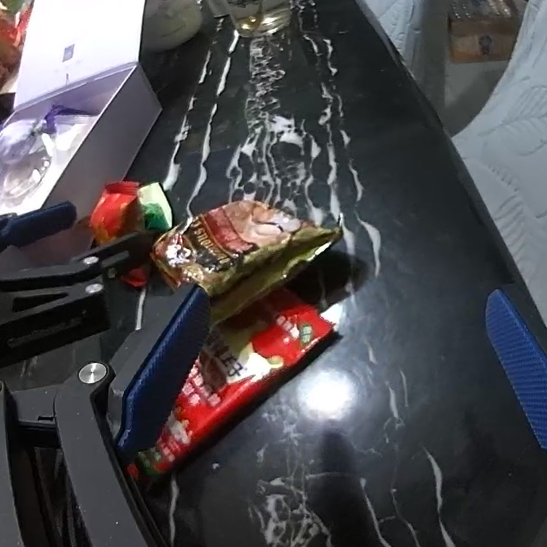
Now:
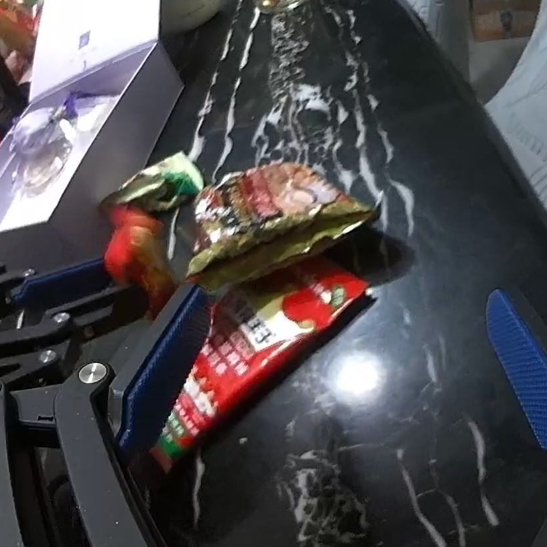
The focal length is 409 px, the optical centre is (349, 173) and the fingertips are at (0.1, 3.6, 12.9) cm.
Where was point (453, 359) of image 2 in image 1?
[414, 394]
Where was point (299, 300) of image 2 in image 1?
[269, 337]
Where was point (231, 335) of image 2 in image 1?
[205, 368]
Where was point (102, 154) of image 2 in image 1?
[78, 174]
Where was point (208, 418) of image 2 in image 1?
[183, 446]
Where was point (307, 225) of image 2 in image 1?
[280, 254]
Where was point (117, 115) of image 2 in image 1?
[95, 136]
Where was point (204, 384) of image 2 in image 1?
[179, 413]
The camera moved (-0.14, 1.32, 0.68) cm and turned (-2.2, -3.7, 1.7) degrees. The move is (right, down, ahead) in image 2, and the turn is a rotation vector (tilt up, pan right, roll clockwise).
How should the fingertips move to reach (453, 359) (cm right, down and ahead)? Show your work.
Match in image 1: (414, 394)
Lens distortion: too large to triangulate
Estimated depth ≈ 15.4 cm
Right of the camera ≈ 4.3 cm
Down from the camera ≈ 7.7 cm
From the fingertips = (right, down, depth) − fingertips = (4.3, 7.7, 15.4) − (0.1, 3.6, 12.9) = (4.2, 4.1, 2.5) cm
Between the fingers? no
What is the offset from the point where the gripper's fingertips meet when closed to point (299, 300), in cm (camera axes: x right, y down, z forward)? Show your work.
Match in image 1: (269, 337)
Lens distortion: too large to triangulate
Estimated depth ≈ 18.2 cm
Right of the camera ≈ -2.3 cm
Down from the camera ≈ 5.9 cm
From the fingertips = (right, down, depth) − fingertips = (-2.3, 5.9, 18.2) − (0.1, 3.6, 12.9) = (-2.4, 2.3, 5.3) cm
Between the fingers? no
